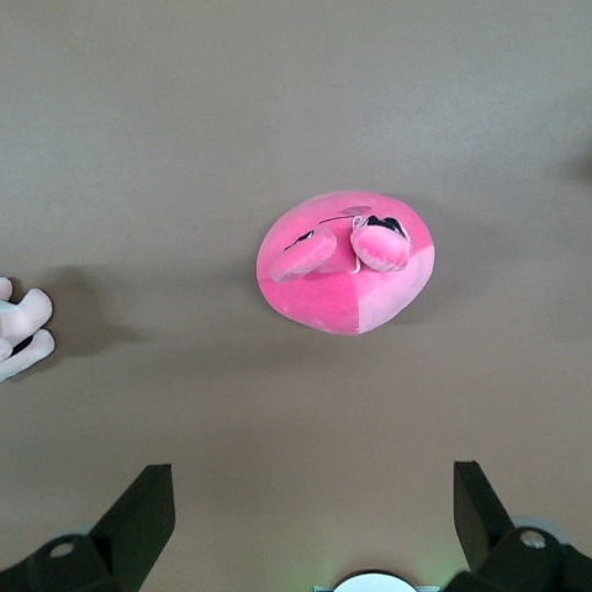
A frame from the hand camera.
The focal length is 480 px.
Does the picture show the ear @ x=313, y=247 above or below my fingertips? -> Above.
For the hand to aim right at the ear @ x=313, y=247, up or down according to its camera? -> Up.
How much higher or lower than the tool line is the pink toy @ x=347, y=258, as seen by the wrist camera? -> Up 6.4 cm.
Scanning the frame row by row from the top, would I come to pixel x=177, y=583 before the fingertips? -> No.
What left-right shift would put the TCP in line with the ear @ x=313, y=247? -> Left 1.2 cm.
